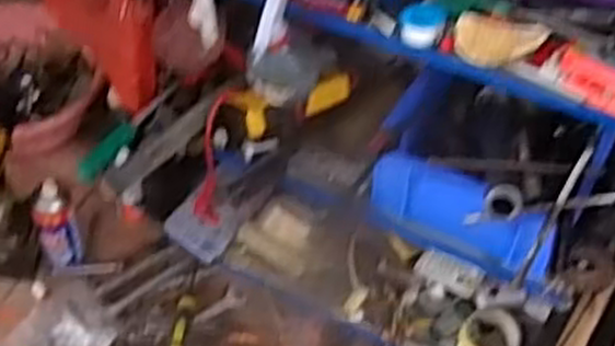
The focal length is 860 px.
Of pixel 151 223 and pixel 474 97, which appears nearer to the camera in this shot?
pixel 474 97

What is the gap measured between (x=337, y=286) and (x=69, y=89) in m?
0.600

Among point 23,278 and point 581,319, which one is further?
point 23,278

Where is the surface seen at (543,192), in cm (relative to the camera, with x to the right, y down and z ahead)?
(26.9, 2.2, 97.2)

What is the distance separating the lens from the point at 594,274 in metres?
1.039

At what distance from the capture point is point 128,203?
1.445 meters

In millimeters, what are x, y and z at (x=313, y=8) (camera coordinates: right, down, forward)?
(7, -174, 915)

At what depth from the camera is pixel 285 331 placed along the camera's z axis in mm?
1307

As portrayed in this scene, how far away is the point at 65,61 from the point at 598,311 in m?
1.072

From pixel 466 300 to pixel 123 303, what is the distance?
54.2 centimetres

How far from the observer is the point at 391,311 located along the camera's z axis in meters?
1.303

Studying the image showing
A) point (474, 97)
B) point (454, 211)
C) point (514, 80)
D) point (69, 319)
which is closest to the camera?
point (514, 80)

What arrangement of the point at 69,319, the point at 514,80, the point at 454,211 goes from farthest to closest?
the point at 69,319
the point at 454,211
the point at 514,80

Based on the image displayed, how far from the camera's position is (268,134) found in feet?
3.790

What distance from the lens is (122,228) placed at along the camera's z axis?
142.4 centimetres

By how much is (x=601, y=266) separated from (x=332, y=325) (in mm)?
453

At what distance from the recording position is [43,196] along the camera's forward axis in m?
1.279

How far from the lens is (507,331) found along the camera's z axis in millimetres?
1283

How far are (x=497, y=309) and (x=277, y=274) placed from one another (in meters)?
0.348

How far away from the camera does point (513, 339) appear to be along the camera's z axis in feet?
4.169

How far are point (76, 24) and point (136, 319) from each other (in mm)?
488

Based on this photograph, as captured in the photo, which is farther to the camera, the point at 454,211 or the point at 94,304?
the point at 94,304

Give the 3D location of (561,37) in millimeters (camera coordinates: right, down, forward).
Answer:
(260, -138, 873)
